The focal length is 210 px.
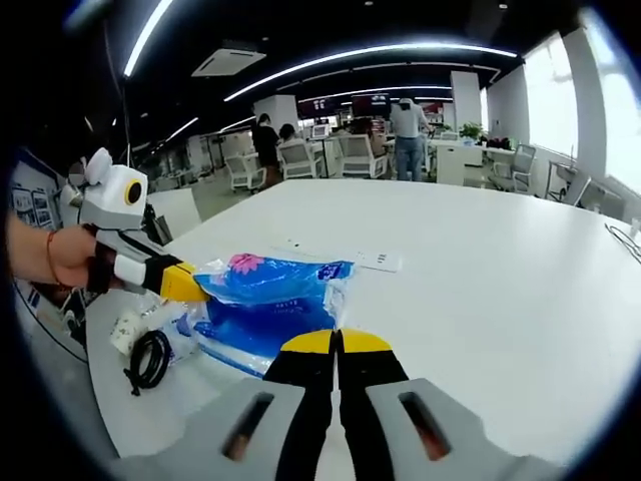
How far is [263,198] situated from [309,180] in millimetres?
282

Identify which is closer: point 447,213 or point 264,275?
point 264,275

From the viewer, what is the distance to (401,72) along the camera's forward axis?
419.3 centimetres

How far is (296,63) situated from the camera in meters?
3.234

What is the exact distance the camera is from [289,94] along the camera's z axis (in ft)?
17.138

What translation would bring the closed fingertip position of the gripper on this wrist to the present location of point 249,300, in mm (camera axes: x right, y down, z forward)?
(-74, -4, 20)

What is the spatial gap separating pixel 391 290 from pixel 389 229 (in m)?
0.207

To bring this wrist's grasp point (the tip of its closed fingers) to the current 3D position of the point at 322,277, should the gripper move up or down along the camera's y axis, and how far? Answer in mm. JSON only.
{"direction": "up", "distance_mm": 23}

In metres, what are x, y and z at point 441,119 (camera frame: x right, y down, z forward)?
(2.958, -3.075, 4.570)

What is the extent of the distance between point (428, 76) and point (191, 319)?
641.6 cm

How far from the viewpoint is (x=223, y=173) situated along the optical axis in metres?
4.950

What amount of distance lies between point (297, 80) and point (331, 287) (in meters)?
6.293

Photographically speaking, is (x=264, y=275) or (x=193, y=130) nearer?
(x=264, y=275)

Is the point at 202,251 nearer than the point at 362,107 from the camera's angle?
Yes

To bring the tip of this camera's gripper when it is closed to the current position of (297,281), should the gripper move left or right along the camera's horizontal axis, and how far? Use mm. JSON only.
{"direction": "left", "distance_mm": 37}

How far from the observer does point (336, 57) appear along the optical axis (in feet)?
10.030

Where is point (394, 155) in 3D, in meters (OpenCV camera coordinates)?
(0.847, -1.055, 2.660)

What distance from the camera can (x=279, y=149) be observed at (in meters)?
2.738

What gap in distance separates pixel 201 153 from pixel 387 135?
489.5cm

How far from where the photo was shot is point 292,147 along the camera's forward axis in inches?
105.86

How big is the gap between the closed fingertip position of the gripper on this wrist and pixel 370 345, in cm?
4.2

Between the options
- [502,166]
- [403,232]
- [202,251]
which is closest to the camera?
[403,232]

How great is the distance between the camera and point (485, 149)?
2178mm

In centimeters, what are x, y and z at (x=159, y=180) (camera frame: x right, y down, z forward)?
(-441.2, -134.5, 396.4)

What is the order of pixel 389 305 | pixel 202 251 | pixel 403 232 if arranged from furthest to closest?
pixel 202 251, pixel 403 232, pixel 389 305

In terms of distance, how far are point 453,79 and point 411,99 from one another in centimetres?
344.6

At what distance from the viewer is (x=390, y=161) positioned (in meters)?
2.811
